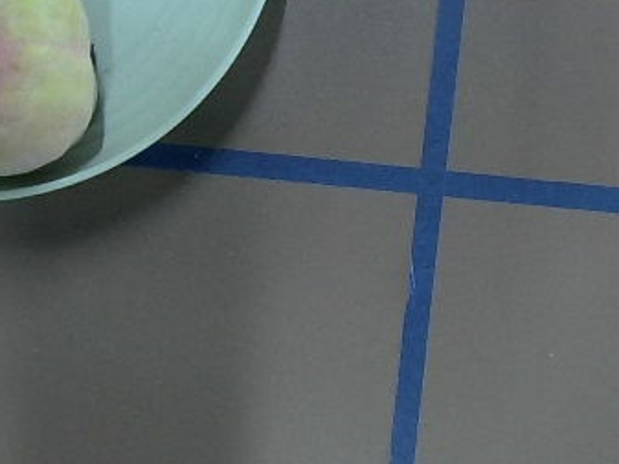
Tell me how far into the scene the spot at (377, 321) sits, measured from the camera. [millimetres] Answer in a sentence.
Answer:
The spot at (377, 321) is at a depth of 336 millimetres.
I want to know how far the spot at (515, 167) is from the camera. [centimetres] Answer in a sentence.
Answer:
The depth of the spot at (515, 167) is 33.6 centimetres.
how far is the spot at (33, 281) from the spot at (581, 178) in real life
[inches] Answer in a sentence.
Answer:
The spot at (581, 178) and the spot at (33, 281) sit about 8.7 inches from each other.
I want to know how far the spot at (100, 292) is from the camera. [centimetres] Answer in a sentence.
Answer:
The spot at (100, 292) appears at a camera distance of 33.8 centimetres.
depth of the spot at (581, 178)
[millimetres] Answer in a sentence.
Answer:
The range from the camera to the spot at (581, 178) is 336 millimetres.
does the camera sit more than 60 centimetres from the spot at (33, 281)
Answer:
No
